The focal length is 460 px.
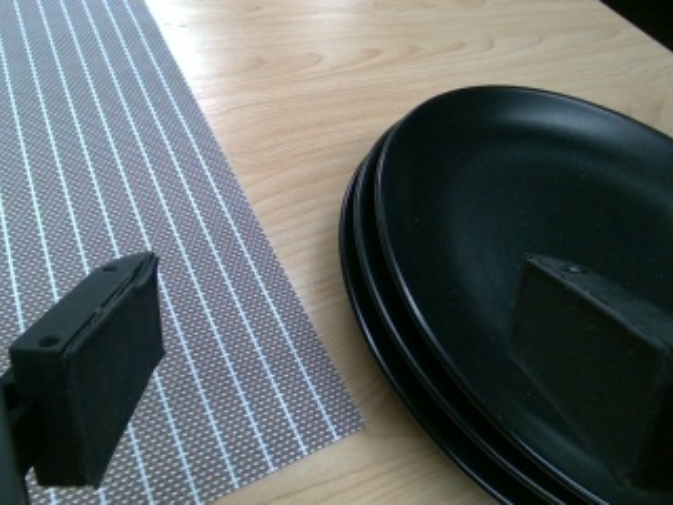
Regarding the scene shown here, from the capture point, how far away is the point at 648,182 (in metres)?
0.255

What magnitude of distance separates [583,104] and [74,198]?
0.857 ft

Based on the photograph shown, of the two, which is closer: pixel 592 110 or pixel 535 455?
pixel 535 455

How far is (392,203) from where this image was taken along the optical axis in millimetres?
177

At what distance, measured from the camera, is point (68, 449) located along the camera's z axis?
0.065 meters

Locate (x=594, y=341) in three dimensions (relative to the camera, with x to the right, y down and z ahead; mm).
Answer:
(43, 15, 80)

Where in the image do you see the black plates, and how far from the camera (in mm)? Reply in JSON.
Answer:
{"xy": [463, 234], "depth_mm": 202}

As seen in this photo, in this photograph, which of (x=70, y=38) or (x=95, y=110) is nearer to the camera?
(x=95, y=110)

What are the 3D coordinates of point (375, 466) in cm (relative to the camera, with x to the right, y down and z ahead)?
(1.3, 7.6, 16.3)

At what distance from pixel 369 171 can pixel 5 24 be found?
22.7cm

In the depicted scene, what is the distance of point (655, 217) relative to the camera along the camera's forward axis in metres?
0.247

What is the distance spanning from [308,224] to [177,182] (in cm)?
6.5

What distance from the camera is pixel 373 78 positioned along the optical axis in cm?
30.8

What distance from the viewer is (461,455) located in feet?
0.469

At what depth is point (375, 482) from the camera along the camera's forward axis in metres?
0.160

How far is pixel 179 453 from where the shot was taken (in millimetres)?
145

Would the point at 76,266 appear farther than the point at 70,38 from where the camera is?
No

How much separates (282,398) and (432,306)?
0.063m
